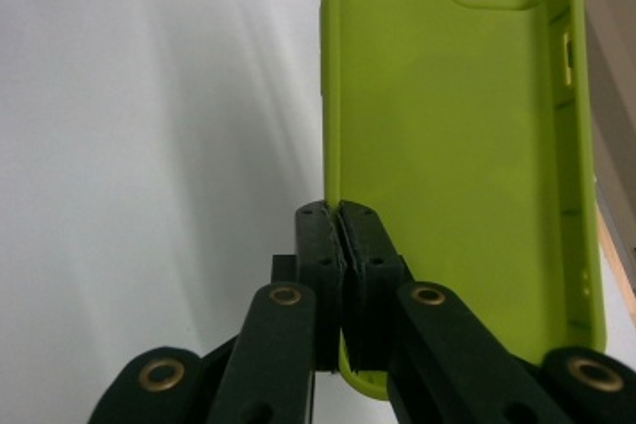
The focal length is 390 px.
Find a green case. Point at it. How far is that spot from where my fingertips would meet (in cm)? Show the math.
Where the fingertips would meet: at (329, 239), depth: about 11.2 cm
Green case: at (455, 75), depth: about 10.4 cm
Forward = object depth - fingertip depth = 10.4 - 11.2 = -0.8 cm
Right of the fingertips: about 3.4 cm
Down from the fingertips: about -4.5 cm
Total distance = sqrt(forward^2 + right^2 + down^2) = sqrt((-0.8)^2 + 3.4^2 + (-4.5)^2) = 5.7 cm
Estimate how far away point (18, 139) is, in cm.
13.1
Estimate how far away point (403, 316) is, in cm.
6.7
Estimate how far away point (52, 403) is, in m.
0.118
